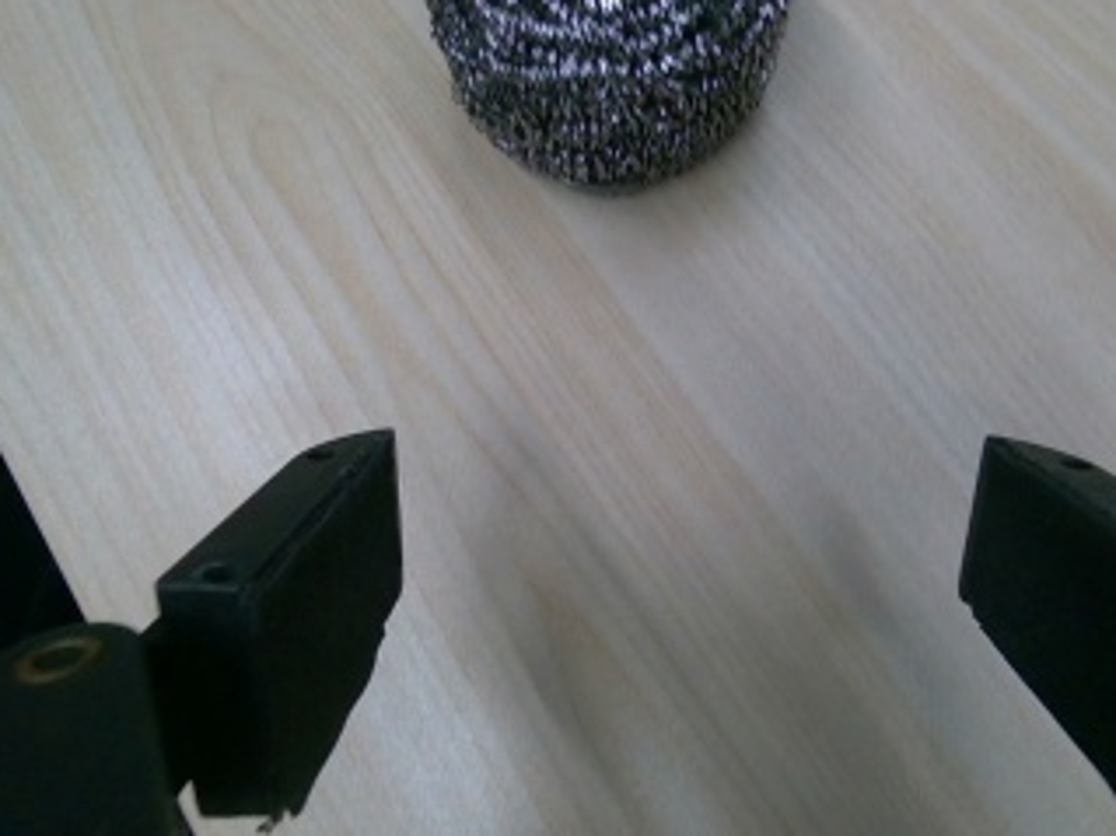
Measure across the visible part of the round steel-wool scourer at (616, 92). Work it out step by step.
True size ≈ 4.9 cm
Endpoints: (456, 92), (760, 92)
Size in pixels = 760 − 456 = 304 px
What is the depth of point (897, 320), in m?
0.133
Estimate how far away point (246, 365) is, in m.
0.138
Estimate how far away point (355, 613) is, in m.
0.081
